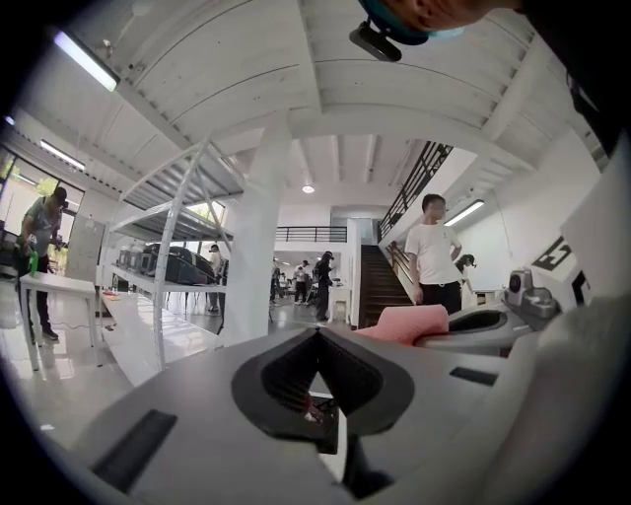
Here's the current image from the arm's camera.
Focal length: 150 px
farther from viewpoint the surface at x=219, y=139 vs the surface at x=282, y=232: surface at x=282, y=232
the surface at x=406, y=301 or the surface at x=275, y=182 farther away: surface at x=406, y=301
camera range to the surface at x=263, y=193 (m): 1.01
